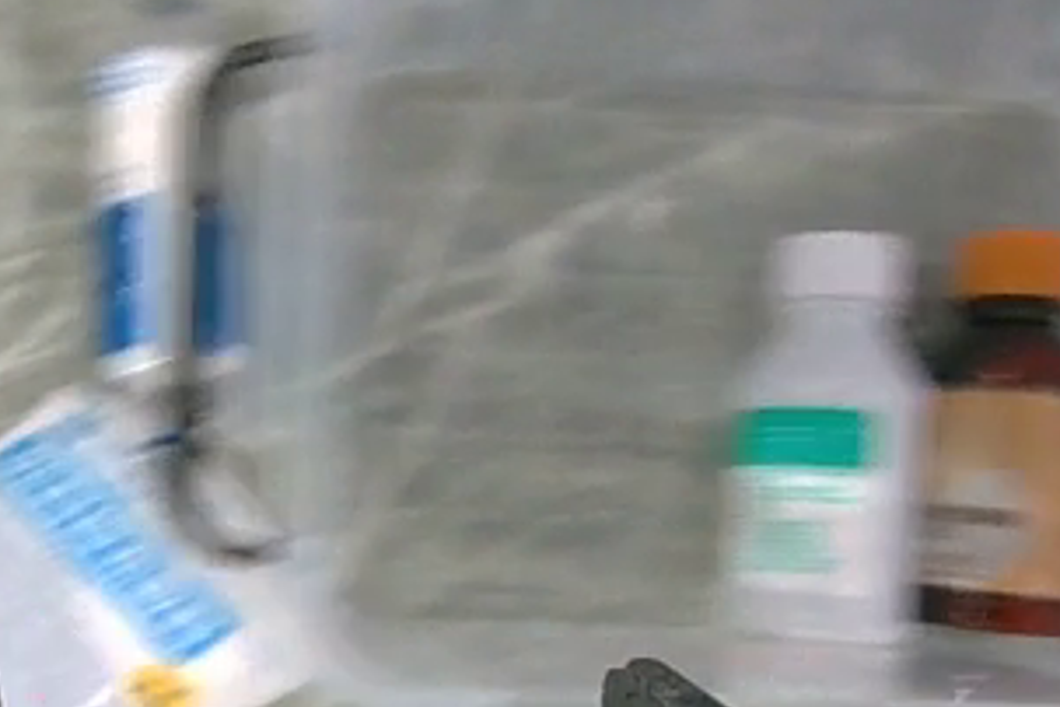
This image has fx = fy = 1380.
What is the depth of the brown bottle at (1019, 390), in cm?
34.0
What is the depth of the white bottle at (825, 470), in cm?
33.7
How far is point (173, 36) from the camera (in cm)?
36.7
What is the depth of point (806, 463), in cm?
32.7
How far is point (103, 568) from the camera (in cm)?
34.5
